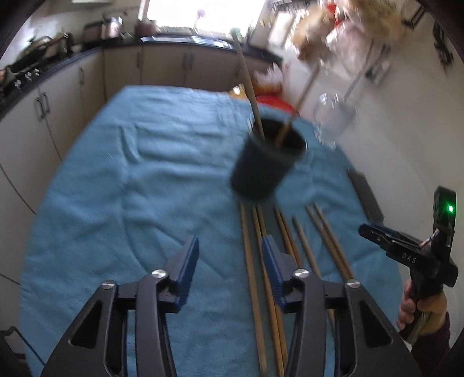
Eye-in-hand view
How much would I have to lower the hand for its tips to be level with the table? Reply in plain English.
The tips are 8cm up.

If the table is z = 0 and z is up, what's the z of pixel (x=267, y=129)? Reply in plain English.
Its height is 8cm.

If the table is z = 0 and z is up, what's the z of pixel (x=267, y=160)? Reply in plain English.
Its height is 8cm.

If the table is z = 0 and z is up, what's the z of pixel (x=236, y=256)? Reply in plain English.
Its height is 0cm.

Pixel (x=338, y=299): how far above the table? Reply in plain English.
It's 14cm up.

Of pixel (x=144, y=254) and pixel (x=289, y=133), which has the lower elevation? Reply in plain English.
It's pixel (x=144, y=254).

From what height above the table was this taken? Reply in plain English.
The camera is at 20cm.

